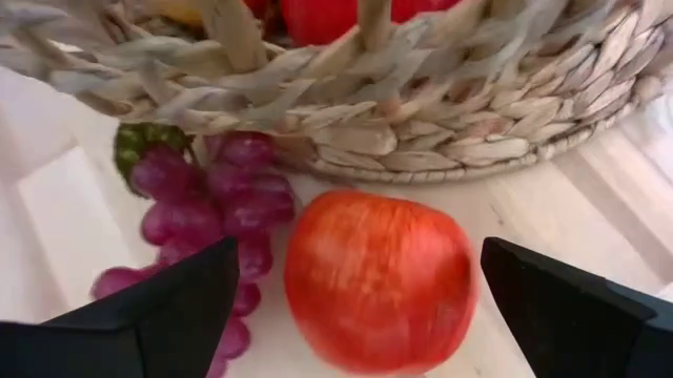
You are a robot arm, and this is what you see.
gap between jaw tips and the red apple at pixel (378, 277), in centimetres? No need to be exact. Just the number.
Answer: 1
